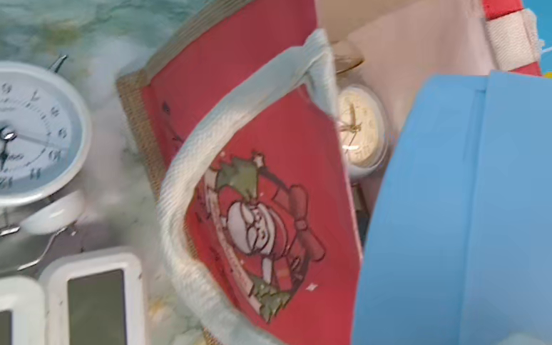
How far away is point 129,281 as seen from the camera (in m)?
0.37

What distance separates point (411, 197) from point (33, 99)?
31.1 cm

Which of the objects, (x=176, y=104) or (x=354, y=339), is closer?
(x=354, y=339)

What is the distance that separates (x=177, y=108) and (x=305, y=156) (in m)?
0.14

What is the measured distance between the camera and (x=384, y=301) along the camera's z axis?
0.247 ft

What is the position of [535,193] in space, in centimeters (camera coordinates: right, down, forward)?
(4.2, 0.4, 7.2)

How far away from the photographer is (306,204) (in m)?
0.27

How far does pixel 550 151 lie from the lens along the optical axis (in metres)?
0.08

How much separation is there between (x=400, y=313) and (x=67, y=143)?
1.028 feet

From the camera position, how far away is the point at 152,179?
415 mm

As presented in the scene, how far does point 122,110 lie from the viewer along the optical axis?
416 mm

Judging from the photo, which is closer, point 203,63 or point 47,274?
point 203,63

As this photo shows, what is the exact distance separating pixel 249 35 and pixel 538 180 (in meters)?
0.21

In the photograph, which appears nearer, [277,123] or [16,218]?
[277,123]

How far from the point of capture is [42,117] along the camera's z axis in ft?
1.14

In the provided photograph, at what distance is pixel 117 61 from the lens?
41.9cm

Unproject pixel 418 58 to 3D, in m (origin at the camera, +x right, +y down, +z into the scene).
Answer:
(0.116, -0.089, 0.386)

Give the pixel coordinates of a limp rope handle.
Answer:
[172,218]
